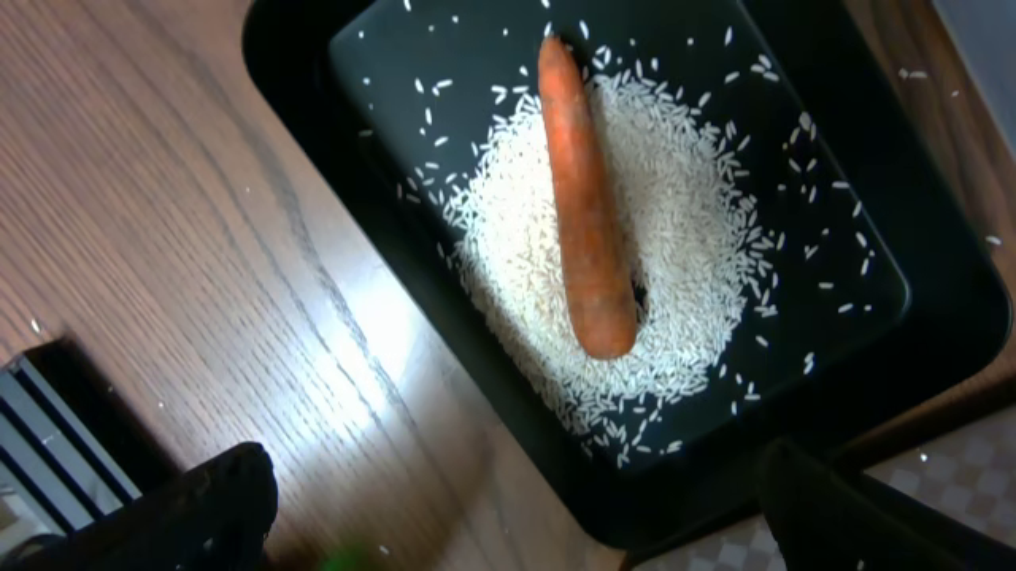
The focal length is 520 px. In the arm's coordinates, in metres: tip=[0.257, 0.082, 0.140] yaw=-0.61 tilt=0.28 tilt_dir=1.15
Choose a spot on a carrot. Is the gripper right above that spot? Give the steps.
Carrot: pixel (594, 267)
Spot straight below the gripper: (526, 301)
Error right in the picture: about 0.029 m
Error up in the picture: about 0.020 m
Picture right, in the arm's axes = (cos(yaw), sin(yaw)) = (cos(-0.61), sin(-0.61)) = (0.820, -0.573)
Picture up, in the arm's axes = (-sin(yaw), cos(yaw)) = (0.573, 0.820)
Move = error right * picture right + error up * picture up = 0.029 * (0.820, -0.573) + 0.020 * (0.573, 0.820) = (0.035, 0.000) m
Target = tip + move = (0.257, 0.082) + (0.035, 0.000) = (0.292, 0.082) m
Length of the move = sqrt(0.035^2 + 0.000^2) = 0.035 m
Lined up (within 0.02 m)? 0.035 >= 0.02, so no
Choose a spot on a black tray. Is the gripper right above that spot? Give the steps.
Black tray: pixel (654, 505)
Spot straight below the gripper: (526, 301)
Error right in the picture: about 0.062 m
Error up in the picture: about -0.092 m
Picture right, in the arm's axes = (cos(yaw), sin(yaw)) = (cos(-0.61), sin(-0.61)) = (0.820, -0.573)
Picture up, in the arm's axes = (-sin(yaw), cos(yaw)) = (0.573, 0.820)
Move = error right * picture right + error up * picture up = 0.062 * (0.820, -0.573) + (-0.092) * (0.573, 0.820) = (-0.002, -0.111) m
Target = tip + move = (0.257, 0.082) + (-0.002, -0.111) = (0.255, -0.029) m
Length of the move = sqrt((-0.002)^2 + (-0.111)^2) = 0.111 m
Lined up (within 0.02 m)? 0.111 >= 0.02, so no
